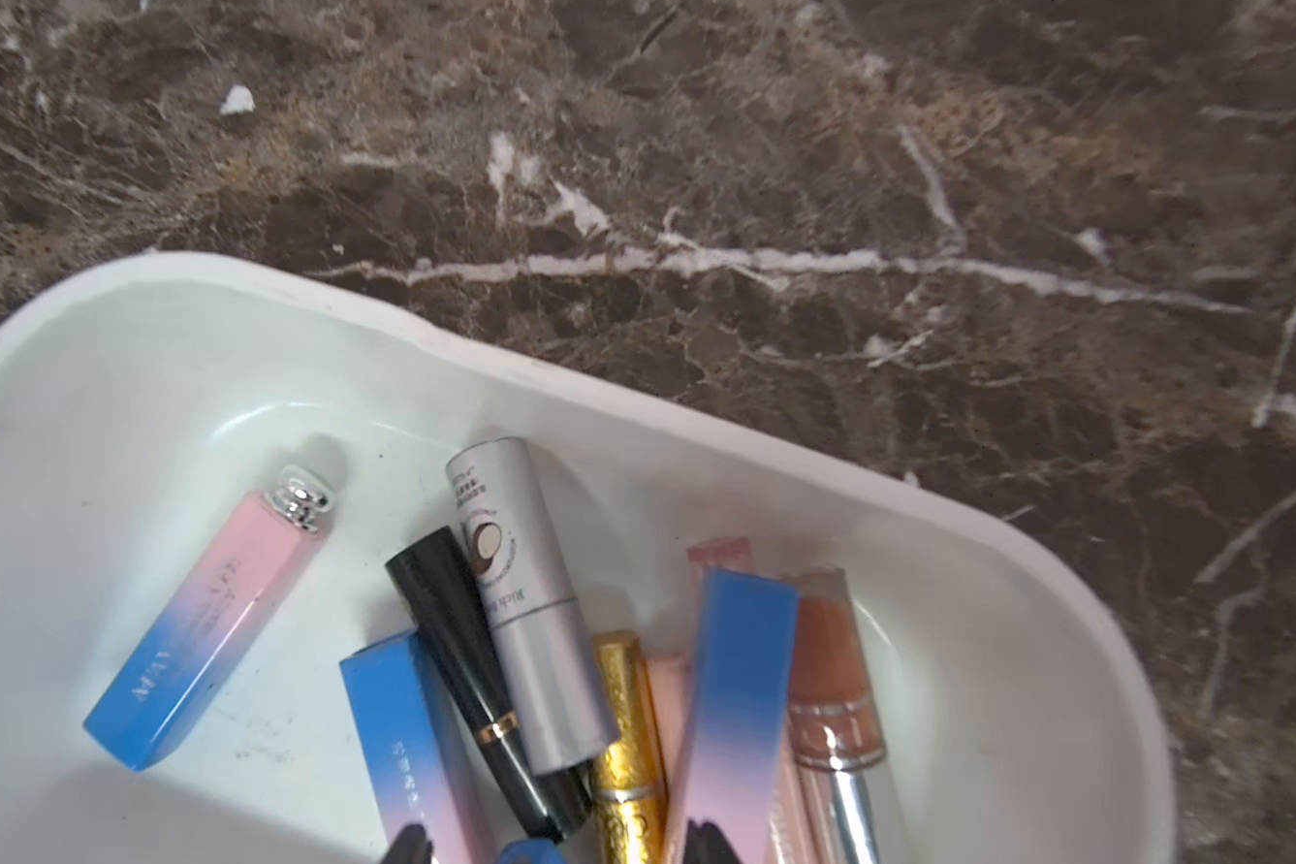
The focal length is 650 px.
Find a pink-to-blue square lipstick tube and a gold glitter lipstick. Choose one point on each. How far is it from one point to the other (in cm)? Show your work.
Pink-to-blue square lipstick tube: at (417, 768), depth ≈ 16.2 cm
Gold glitter lipstick: at (630, 772), depth ≈ 16.4 cm
Offset across the image ≈ 5.3 cm
Depth offset = 16.4 - 16.2 = 0.2 cm
Total distance = sqrt(offset across the image^2 + depth offset^2) = sqrt(5.3^2 + 0.2^2) = 5.3 cm
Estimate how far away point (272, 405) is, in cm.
18.8
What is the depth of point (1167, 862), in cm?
11.6
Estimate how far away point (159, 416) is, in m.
0.172
